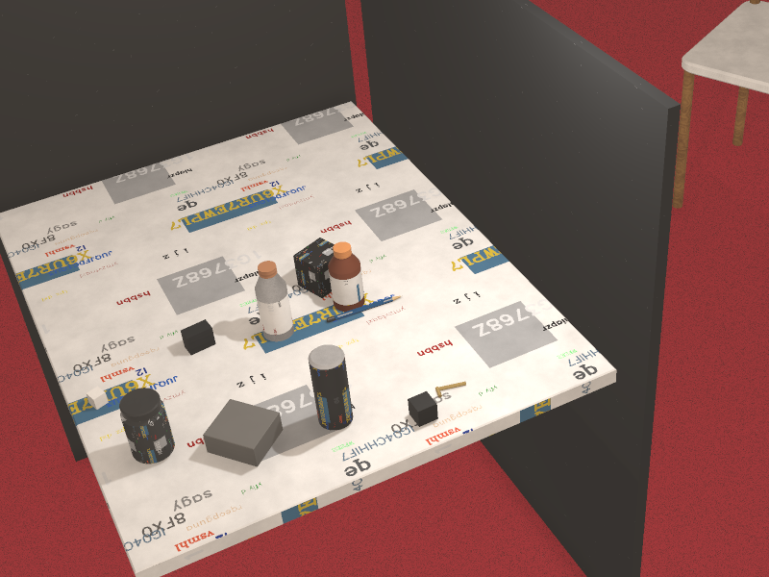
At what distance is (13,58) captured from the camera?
7.054 ft

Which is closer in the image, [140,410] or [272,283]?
[140,410]

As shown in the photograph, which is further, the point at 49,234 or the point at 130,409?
the point at 49,234

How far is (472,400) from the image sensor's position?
179.5 cm

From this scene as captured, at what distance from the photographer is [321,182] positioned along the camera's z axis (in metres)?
2.297

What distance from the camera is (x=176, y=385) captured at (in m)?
1.877

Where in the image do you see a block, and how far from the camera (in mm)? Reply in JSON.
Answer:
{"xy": [198, 337], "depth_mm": 1918}

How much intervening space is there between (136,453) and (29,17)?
873 millimetres

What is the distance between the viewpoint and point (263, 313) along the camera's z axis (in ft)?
6.257

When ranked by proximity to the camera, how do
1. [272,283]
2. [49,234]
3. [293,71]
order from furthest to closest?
[293,71], [49,234], [272,283]

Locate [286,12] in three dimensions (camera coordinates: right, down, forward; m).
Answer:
(-0.195, -0.550, 2.347)

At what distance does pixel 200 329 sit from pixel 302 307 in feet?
0.602

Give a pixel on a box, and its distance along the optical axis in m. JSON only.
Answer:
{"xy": [243, 432], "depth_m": 1.728}

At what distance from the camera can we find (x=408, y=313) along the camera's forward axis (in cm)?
196.6

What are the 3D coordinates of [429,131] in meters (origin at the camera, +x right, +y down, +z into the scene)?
(0.089, -0.312, 2.330)

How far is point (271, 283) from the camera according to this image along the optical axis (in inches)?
73.79

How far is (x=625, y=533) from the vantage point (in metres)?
2.130

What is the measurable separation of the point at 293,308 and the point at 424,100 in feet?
1.807

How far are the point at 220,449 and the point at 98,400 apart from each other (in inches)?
9.45
